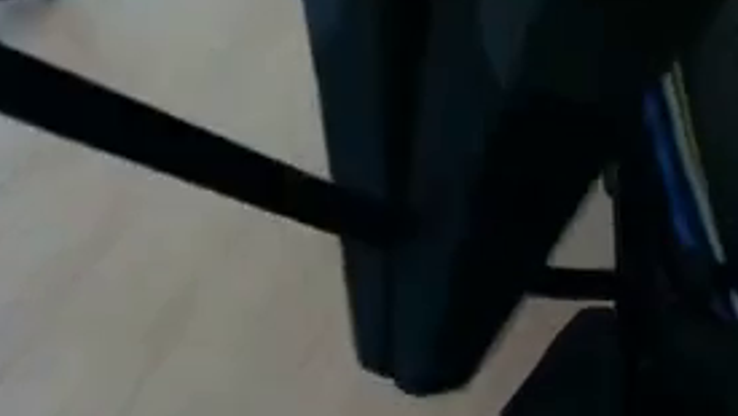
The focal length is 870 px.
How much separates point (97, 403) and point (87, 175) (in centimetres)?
8.5

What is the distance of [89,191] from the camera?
0.267m

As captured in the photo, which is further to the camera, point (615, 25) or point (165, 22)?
point (165, 22)

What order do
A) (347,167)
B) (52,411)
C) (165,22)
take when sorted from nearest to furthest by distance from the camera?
1. (347,167)
2. (52,411)
3. (165,22)

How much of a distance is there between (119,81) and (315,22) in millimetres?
218

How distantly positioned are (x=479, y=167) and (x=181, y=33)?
0.237 m

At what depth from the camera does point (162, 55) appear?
0.300 m

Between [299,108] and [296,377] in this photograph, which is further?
[299,108]

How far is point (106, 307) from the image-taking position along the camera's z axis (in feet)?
0.757

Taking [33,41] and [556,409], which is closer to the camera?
[556,409]

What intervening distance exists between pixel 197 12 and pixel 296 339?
0.502 ft

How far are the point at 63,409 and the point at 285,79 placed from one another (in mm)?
104

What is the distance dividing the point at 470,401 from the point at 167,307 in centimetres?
8.8

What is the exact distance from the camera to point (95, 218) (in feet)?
0.846

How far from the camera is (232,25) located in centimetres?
29.2

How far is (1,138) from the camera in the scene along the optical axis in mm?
312

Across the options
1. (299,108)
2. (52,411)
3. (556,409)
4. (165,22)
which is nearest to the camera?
(556,409)

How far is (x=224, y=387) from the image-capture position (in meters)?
0.195

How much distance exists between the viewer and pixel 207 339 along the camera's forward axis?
0.679ft

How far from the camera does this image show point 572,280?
15.6cm

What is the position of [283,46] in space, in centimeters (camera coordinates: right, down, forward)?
(-2.4, -4.8, 27.1)

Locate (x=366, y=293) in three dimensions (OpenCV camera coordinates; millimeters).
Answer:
(0, 9, 97)

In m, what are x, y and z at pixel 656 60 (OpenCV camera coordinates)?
(0.031, -0.016, 0.090)
